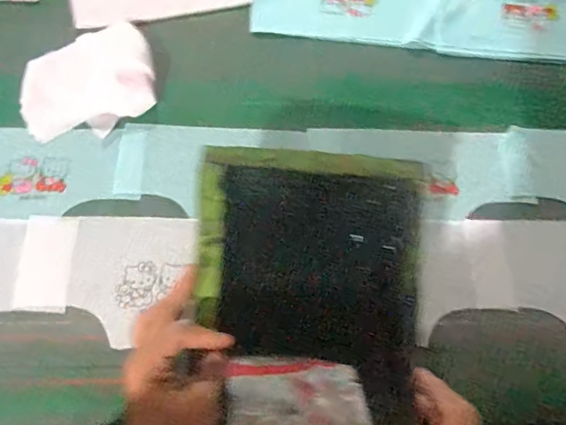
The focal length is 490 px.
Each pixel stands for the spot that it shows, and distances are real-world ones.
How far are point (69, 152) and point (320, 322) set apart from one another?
384 millimetres

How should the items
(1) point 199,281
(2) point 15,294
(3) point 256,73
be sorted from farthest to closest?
(3) point 256,73, (2) point 15,294, (1) point 199,281

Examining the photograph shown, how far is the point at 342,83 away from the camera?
71.2cm

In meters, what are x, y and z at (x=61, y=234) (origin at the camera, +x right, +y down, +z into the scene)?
(-0.268, 0.027, 0.582)

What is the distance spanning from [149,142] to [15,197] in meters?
0.178

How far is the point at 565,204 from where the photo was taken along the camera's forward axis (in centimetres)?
64.5

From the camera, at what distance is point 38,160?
615 mm

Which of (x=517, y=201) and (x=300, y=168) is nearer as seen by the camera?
(x=300, y=168)

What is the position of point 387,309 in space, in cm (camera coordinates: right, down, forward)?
(10.6, 10.0, 50.7)

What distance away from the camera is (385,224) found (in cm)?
51.8

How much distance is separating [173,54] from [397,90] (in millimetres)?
317

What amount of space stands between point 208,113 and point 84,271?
0.854 feet

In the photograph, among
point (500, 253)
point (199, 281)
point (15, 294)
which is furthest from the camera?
point (500, 253)

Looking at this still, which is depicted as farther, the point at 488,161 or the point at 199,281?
the point at 488,161

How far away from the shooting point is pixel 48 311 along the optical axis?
1.773 feet

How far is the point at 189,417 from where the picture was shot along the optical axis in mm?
422

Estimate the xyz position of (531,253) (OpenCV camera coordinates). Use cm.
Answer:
(30.5, 5.2, 62.3)

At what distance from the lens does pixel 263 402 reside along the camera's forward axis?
43.7 centimetres

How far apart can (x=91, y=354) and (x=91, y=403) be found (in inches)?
2.02

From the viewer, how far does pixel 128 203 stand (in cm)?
60.6

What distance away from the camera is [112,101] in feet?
2.132

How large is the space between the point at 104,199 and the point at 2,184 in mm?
129

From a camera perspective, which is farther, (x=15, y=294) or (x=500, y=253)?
(x=500, y=253)
